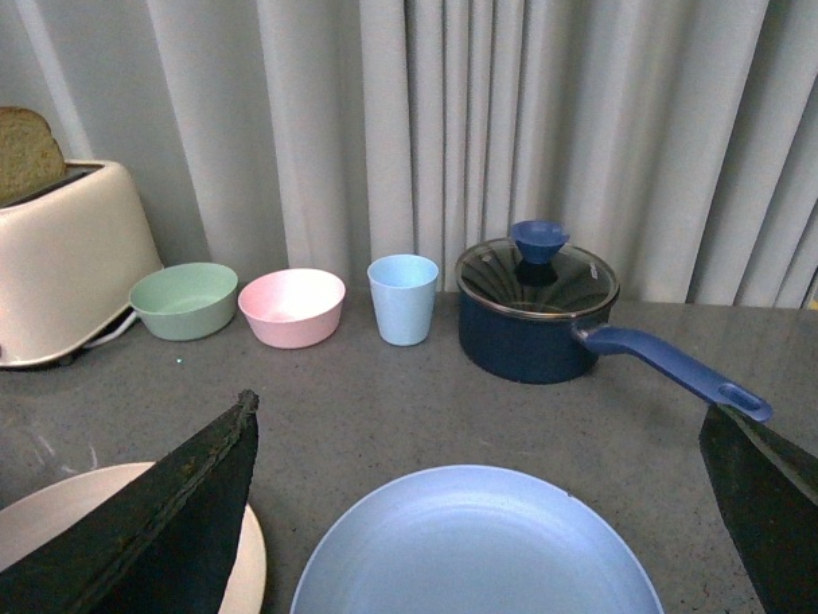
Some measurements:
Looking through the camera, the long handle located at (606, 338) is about 47.4 centimeters away.
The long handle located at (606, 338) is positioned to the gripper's right.
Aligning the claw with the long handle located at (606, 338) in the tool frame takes 14.6 centimeters right and 19.9 centimeters down.
